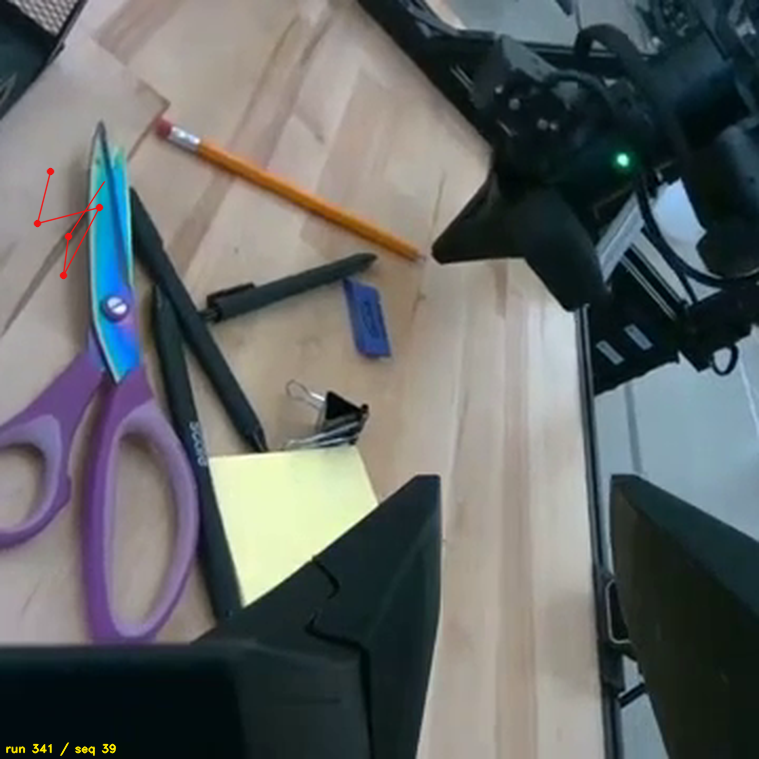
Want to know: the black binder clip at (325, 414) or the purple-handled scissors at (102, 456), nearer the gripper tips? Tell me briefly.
Should be the purple-handled scissors.
